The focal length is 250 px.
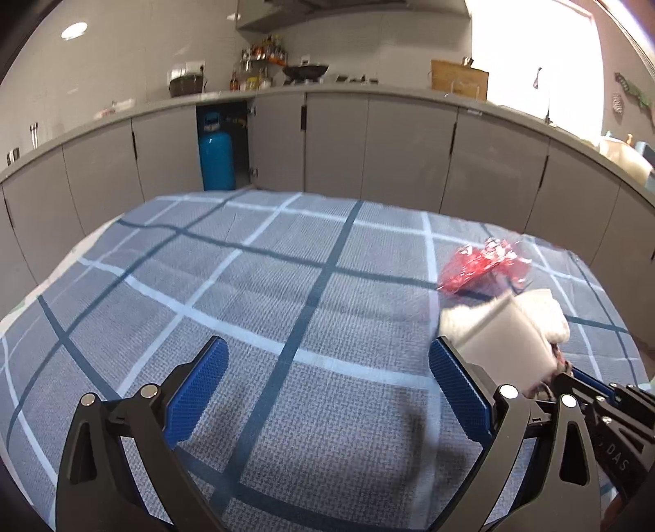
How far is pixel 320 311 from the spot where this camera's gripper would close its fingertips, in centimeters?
7.7

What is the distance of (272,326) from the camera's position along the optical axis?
192 mm

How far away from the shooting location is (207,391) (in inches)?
3.36

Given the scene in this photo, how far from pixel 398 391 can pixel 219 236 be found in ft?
0.874

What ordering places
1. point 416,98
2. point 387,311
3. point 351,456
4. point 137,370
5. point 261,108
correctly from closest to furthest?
point 351,456 → point 137,370 → point 387,311 → point 416,98 → point 261,108

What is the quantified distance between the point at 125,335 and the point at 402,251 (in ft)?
0.976

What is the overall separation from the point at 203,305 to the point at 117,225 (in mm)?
313

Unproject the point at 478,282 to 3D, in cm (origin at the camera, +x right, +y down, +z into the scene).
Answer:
(16.1, 1.4, 23.7)

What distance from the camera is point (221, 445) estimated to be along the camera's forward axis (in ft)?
0.368

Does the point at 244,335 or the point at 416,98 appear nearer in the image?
the point at 244,335

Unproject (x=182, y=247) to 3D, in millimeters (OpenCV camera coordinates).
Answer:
(-179, -26, 273)

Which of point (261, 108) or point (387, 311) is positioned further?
point (261, 108)

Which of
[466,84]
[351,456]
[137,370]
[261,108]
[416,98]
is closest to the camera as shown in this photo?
[351,456]

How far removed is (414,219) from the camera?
348 millimetres

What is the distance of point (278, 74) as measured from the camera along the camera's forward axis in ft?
5.471

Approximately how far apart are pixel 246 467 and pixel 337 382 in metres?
0.082

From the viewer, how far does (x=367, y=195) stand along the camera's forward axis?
50.74 inches

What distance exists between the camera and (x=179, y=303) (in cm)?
20.2

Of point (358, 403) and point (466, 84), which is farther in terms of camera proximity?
point (466, 84)

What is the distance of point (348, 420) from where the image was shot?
13.2 cm

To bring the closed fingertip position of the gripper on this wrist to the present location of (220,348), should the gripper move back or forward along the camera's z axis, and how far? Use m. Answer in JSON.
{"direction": "back", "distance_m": 0.028}

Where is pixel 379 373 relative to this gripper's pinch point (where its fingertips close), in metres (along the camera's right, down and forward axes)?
(0.035, 0.037, 0.029)

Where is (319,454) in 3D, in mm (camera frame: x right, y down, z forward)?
(-5, 104, 114)

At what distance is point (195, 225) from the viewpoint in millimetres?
319

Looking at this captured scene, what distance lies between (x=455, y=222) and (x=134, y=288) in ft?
1.418

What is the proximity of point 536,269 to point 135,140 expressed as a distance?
5.010 feet

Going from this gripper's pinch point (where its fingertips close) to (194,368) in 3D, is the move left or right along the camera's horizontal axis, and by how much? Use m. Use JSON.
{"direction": "left", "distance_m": 0.050}
